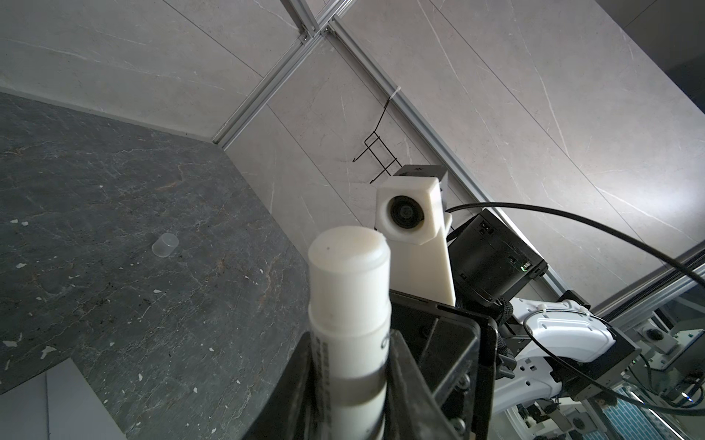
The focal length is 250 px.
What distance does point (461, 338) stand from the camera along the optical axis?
0.123 m

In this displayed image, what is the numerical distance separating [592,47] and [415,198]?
0.772 metres

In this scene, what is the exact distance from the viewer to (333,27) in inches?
26.65

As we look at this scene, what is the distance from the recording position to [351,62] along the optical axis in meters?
0.698

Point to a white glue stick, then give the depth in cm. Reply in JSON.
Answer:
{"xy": [349, 290], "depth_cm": 6.2}

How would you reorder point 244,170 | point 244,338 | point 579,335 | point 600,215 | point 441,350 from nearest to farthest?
1. point 441,350
2. point 579,335
3. point 244,338
4. point 600,215
5. point 244,170

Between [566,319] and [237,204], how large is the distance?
652mm

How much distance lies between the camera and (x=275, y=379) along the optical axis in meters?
0.390

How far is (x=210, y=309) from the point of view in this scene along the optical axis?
1.247ft

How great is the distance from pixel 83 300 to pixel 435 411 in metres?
0.380

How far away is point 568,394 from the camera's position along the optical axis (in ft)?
1.172

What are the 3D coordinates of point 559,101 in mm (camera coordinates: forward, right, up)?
(598, 503, 243)

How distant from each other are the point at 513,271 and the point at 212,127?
80.4 centimetres

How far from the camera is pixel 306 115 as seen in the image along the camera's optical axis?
73.8cm

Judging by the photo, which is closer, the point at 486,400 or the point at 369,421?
the point at 369,421

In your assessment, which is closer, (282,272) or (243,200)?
(282,272)

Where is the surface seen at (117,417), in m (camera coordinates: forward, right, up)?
(0.234, -0.223, -0.187)

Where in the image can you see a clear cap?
(164,246)

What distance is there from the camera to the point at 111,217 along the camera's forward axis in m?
0.349
